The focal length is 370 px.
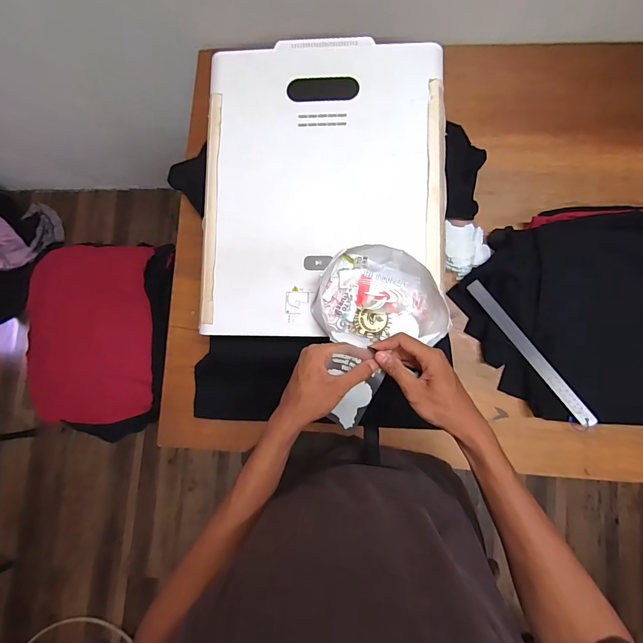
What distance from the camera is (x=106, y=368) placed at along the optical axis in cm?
100.5

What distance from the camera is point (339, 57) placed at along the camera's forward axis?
629 millimetres

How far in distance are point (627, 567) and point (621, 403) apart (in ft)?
3.845

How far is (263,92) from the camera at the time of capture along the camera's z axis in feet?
2.077

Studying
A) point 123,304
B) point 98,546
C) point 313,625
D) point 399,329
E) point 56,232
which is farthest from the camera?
point 56,232

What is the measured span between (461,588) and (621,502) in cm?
161.4

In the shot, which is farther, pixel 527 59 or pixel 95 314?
pixel 95 314

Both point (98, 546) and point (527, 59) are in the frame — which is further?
point (98, 546)

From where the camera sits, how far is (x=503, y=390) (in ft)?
2.356

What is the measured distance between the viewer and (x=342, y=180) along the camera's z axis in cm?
61.4

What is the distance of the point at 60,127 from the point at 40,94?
14.2 centimetres

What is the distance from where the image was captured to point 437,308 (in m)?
0.553

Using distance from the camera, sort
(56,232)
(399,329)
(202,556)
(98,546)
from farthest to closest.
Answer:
(56,232), (98,546), (399,329), (202,556)

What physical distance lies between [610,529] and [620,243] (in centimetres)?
129.2

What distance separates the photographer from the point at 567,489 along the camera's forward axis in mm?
1418

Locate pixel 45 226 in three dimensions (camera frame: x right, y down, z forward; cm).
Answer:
(-131.0, -45.0, 173.5)

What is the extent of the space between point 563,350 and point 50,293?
1.276 meters

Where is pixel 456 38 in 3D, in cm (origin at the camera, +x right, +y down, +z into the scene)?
(37.2, -78.4, 101.0)

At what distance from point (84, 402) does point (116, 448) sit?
678 mm

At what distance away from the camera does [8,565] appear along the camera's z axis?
154.8 centimetres

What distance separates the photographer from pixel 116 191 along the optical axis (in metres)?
1.710

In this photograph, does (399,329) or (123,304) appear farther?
(123,304)

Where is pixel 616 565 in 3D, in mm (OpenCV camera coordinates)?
(1116, 923, 1383)
